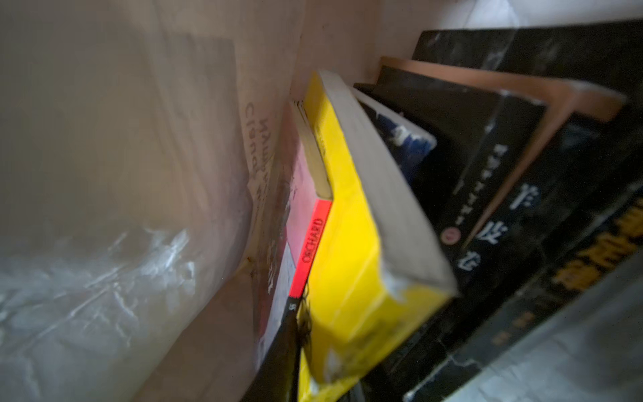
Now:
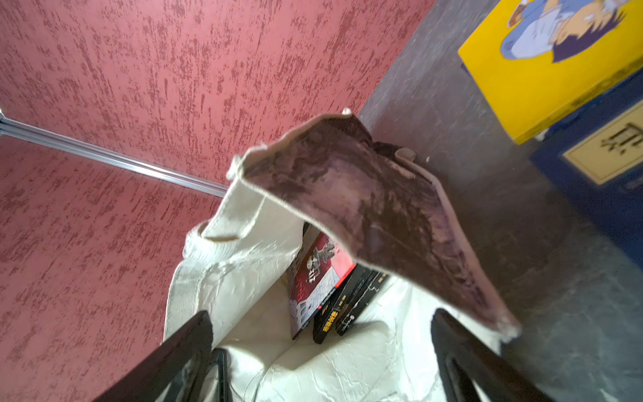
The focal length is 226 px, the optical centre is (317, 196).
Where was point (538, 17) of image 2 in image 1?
out of view
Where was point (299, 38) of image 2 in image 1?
out of view
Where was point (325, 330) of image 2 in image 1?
out of view
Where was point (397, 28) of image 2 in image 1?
out of view
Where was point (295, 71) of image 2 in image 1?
out of view
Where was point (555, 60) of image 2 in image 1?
out of view
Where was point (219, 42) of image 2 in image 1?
out of view
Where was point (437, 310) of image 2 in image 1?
moved
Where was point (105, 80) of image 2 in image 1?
out of view
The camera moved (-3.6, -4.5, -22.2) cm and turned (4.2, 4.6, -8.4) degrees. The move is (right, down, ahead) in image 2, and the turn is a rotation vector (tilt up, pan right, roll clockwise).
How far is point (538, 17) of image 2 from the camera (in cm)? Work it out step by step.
Match in image 1: out of view, so can't triangulate
Estimated depth ≈ 20.1 cm
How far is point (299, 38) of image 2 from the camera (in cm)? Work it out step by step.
Match in image 1: out of view, so can't triangulate
Estimated depth ≈ 48.1 cm
